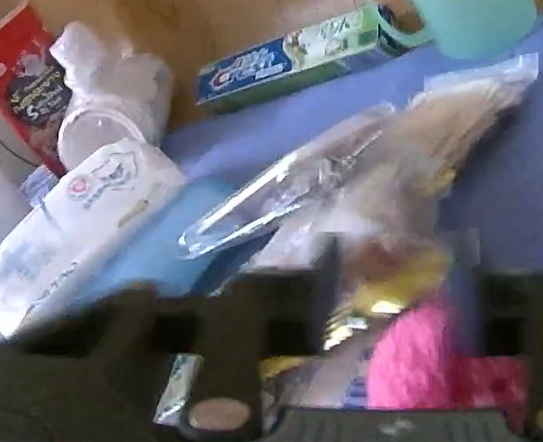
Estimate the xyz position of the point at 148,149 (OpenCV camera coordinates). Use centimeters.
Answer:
(-8.1, -4.4, 37.8)

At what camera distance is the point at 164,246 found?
0.328m

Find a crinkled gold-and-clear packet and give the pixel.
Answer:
(393, 287)

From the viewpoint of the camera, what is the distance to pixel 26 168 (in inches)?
34.32

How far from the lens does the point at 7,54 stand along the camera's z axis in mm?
513

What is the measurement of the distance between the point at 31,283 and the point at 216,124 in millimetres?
231

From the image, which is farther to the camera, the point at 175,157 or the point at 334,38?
the point at 175,157

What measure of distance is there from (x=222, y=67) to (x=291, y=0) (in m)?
0.088

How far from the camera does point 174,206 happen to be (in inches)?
13.76

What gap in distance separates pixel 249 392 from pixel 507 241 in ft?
0.581

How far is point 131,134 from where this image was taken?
0.477 metres

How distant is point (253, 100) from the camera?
0.496 m

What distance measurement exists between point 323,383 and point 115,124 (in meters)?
0.341

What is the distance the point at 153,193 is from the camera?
357mm

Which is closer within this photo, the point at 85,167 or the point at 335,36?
the point at 85,167

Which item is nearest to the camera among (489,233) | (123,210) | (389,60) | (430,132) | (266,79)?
(489,233)

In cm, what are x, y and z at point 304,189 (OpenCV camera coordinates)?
(1.4, -1.3, 24.4)

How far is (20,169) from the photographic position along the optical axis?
2.847 feet
